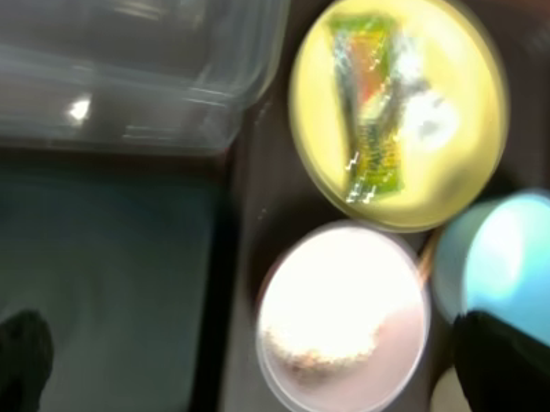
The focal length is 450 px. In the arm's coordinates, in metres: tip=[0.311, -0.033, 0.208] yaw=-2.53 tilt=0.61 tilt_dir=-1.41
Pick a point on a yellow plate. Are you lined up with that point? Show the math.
Yellow plate: pixel (447, 172)
Going straight down, the gripper lands at: (153, 252)
Gap right in the picture ≈ 0.233 m
Gap up in the picture ≈ 0.061 m
Picture right, in the arm's axes = (cos(yaw), sin(yaw)) = (cos(-2.53), sin(-2.53)) = (-0.819, -0.574)
Picture up, in the arm's axes = (-sin(yaw), cos(yaw)) = (0.574, -0.819)
Move = gap right · picture right + gap up · picture up = 0.233 · (-0.819, -0.574) + 0.061 · (0.574, -0.819) = (-0.156, -0.184) m
Goal = tip + move = (0.311, -0.033) + (-0.156, -0.184) = (0.155, -0.217) m
Distance to move = √((-0.156)² + (-0.184)²) = 0.241 m
Lined up (within 0.02 m)? 0.241 ≥ 0.02, so no
